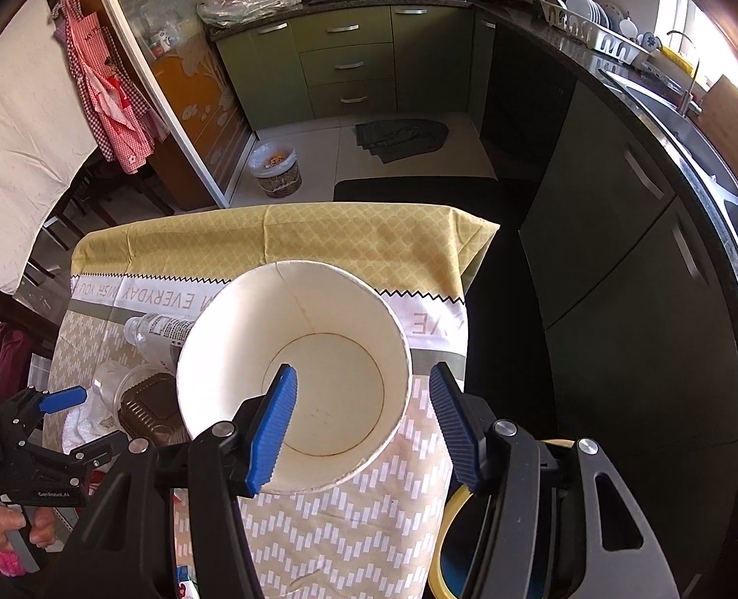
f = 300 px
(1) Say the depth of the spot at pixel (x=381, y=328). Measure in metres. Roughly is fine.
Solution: 0.18 metres
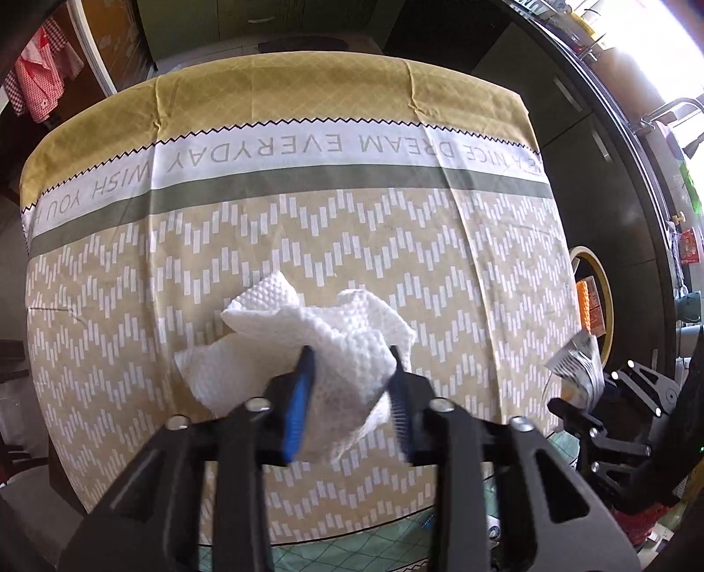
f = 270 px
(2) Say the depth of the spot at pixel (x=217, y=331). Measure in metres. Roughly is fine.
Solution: 0.16 metres
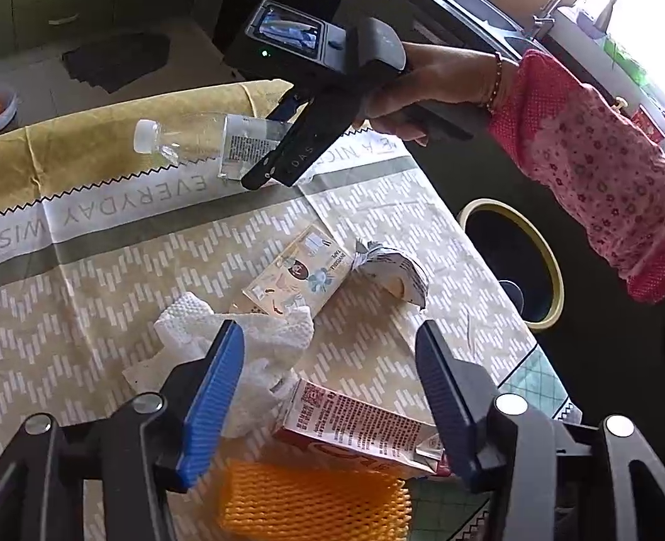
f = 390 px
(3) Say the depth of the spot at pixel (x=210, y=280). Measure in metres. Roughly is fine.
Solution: 0.31 metres
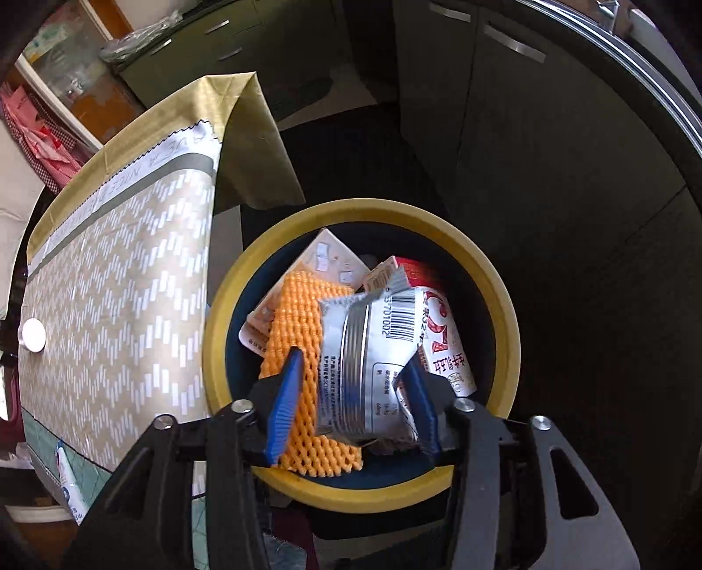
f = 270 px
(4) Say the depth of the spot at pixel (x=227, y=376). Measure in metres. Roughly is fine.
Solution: 0.19 metres
